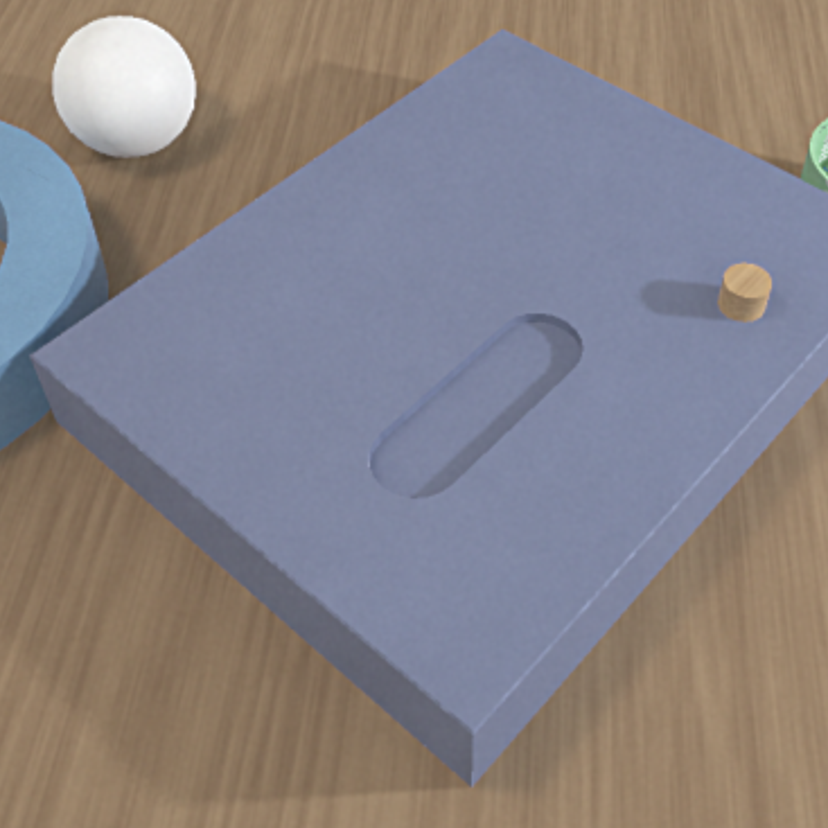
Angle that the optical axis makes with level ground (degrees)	53
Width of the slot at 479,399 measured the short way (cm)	2.0
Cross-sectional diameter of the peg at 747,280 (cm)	1.1
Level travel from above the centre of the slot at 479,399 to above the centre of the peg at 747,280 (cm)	6.8
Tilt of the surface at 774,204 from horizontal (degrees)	0
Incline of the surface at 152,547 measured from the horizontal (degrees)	0
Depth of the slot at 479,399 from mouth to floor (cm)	0.3
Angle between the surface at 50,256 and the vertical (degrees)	90
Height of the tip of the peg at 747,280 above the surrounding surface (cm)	0.8
